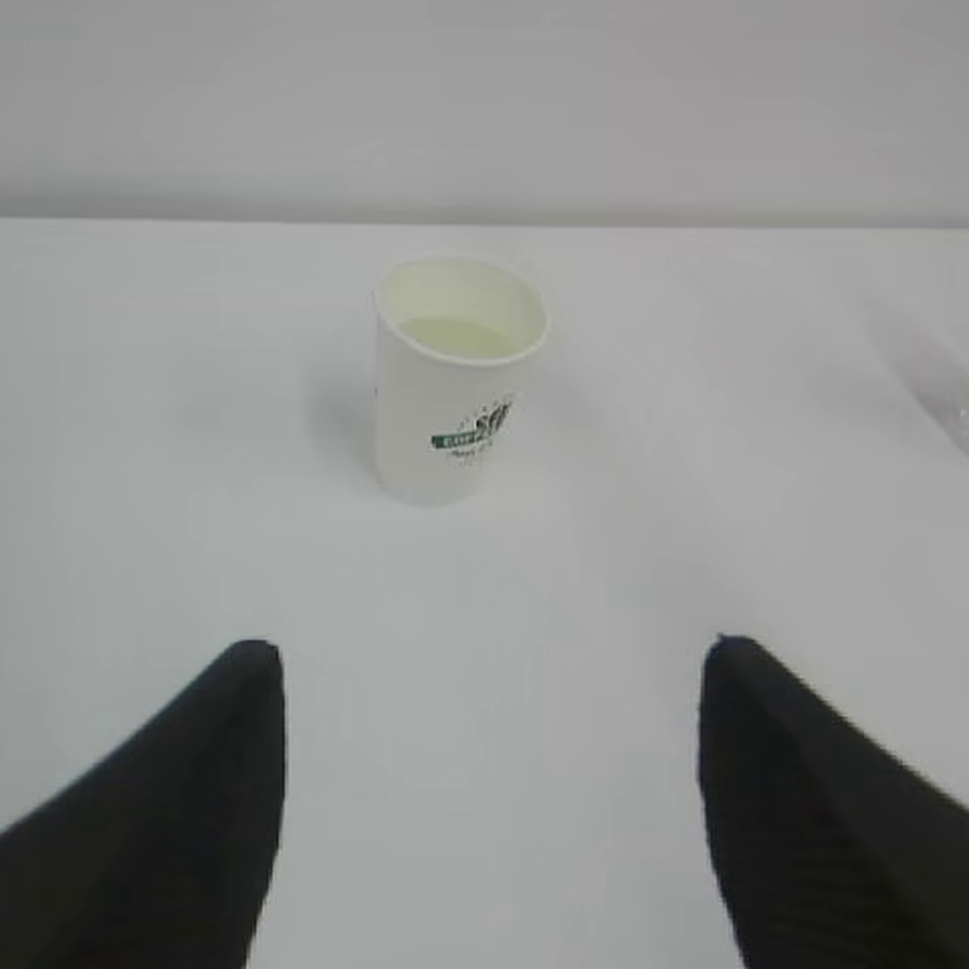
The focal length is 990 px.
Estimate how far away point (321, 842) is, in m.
0.39
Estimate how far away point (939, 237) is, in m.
0.84
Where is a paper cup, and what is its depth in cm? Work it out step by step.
Pixel: (461, 321)
Edges: (461, 257), (461, 497)
Size in pixels = 497 - 257 = 240 px
True size ≈ 12.4 cm
Depth = focal length × true size / size in pixels = 990 × 12.4 / 240 = 51.1 cm
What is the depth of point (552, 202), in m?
0.77
